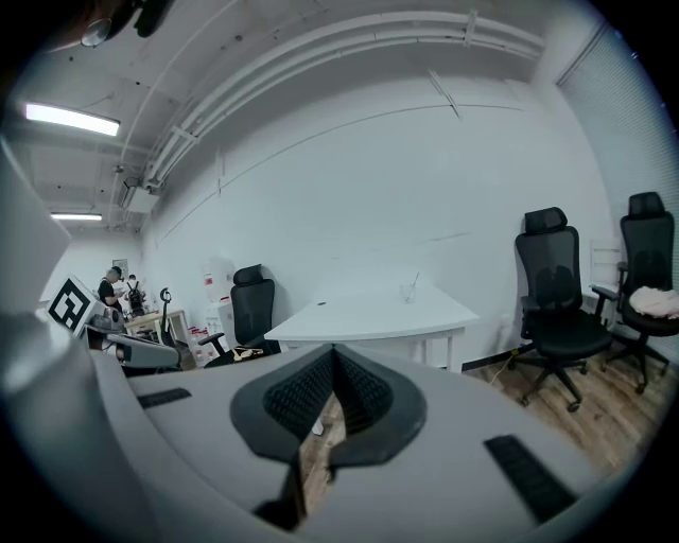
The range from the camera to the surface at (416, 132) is 94.4 centimeters.
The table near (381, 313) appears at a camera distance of 73.0 centimeters.
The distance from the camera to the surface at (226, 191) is 148.6 centimeters.
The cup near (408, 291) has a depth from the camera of 80.1 centimeters.
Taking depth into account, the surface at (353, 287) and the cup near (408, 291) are 46.4 centimeters apart.
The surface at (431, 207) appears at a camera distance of 98.5 centimeters.
